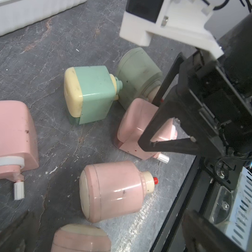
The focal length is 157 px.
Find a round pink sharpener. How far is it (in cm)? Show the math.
Position in the image: (80, 247)
Edges: (51, 245), (110, 245)
Apparent size = 110 − 51 = 59 px
Real size ≈ 5.3 cm
Distance = focal length × real size / apparent size = 157 × 5.3 / 59 = 14.1 cm
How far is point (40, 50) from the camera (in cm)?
31.9
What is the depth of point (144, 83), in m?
0.242
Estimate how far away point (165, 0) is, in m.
0.123
